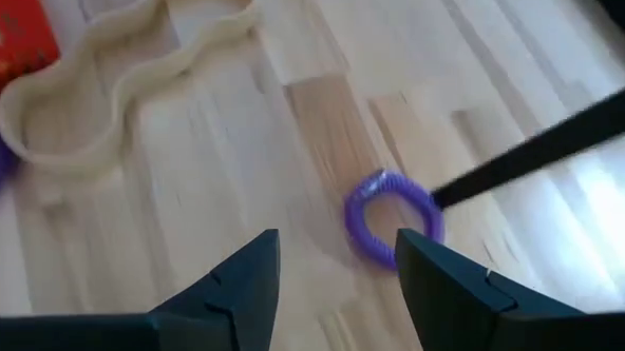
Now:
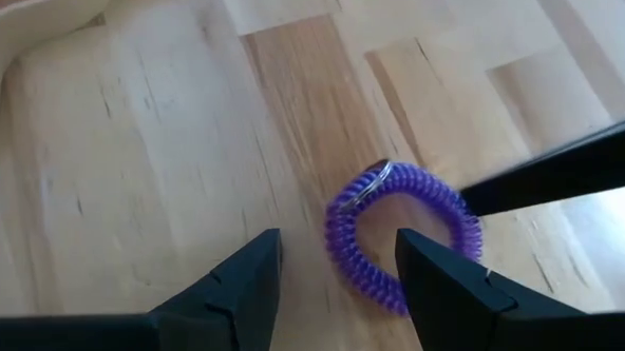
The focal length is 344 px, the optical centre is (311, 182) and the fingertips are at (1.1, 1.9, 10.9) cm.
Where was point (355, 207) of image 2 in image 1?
[363, 199]
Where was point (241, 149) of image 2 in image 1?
[284, 162]
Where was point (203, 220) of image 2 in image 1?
[261, 210]
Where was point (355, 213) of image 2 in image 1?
[362, 204]
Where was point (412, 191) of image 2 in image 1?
[399, 192]
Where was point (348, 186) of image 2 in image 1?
[358, 185]
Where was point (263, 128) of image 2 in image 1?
[298, 148]
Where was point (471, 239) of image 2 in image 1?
[438, 226]
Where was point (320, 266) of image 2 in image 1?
[338, 241]
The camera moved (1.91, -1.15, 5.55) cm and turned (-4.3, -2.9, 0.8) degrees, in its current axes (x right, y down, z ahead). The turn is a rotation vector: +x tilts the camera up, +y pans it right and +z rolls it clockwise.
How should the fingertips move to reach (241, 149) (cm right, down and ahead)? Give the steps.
Match in image 1: (284, 162)
Lens distortion: small
Without the rotation = (284, 162) rotated by (4.3, 2.9, -0.8) degrees = (301, 136)
Parallax in x = 301 - 241 = 60 px
Pixels from centre = 301 - 311 = -10 px
Depth = (focal length * move right - pixels from centre * move ahead) / parallax = (344 * 1.91 - (-10) * 5.55) / 60 = (657.04 - (-55.5)) / 60 = 712.54 / 60 = 11.9 cm
Right of the camera = (x - centre x) * depth / focal length = (241 - 311) * 11.9 / 344 = -2.4 cm
Down from the camera = (y - centre y) * depth / focal length = (149 - 182) * 11.9 / 344 = -1.1 cm
From the fingertips = (right, down, depth) - fingertips = (-2.4, -1.1, 11.9) - (1.1, 1.9, 10.9) = (-3.5, -3.0, 1.0) cm
Would closing now pinch that exact spot? no
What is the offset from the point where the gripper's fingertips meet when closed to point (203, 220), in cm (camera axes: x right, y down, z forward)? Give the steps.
Match in image 1: (261, 210)
Lens distortion: small
Without the rotation = (261, 210) rotated by (4.3, 2.9, -0.8) degrees = (279, 185)
Parallax in x = 279 - 203 = 76 px
Pixels from centre = 279 - 311 = -32 px
Depth = (focal length * move right - pixels from centre * move ahead) / parallax = (344 * 1.91 - (-32) * 5.55) / 76 = (657.04 - (-177.6)) / 76 = 834.64 / 76 = 11.0 cm
Right of the camera = (x - centre x) * depth / focal length = (203 - 311) * 11.0 / 344 = -3.5 cm
Down from the camera = (y - centre y) * depth / focal length = (220 - 182) * 11.0 / 344 = 1.2 cm
From the fingertips = (right, down, depth) - fingertips = (-3.5, 1.2, 11.0) - (1.1, 1.9, 10.9) = (-4.6, -0.7, 0.1) cm
Would closing now pinch that exact spot? maybe
